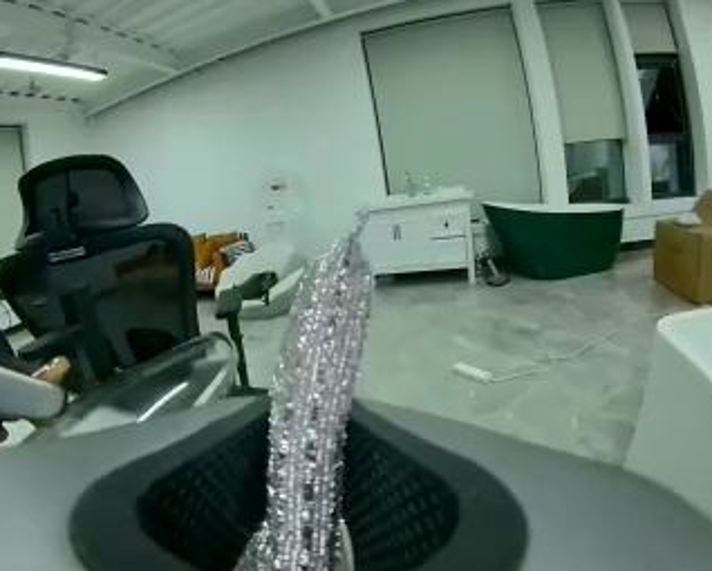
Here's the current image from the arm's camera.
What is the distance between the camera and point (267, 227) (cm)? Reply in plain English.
Point (267, 227) sits 340.8 centimetres from the camera.

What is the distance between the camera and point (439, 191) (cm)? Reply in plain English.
Point (439, 191) sits 299.6 centimetres from the camera.

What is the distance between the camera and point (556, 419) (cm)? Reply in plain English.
Point (556, 419) sits 129.5 centimetres from the camera.

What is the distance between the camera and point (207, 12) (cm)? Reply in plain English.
Point (207, 12) sits 237.4 centimetres from the camera.

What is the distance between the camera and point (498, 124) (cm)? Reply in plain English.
Point (498, 124) sits 301.1 centimetres from the camera.

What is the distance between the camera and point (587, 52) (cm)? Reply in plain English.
Point (587, 52) sits 255.9 centimetres from the camera.

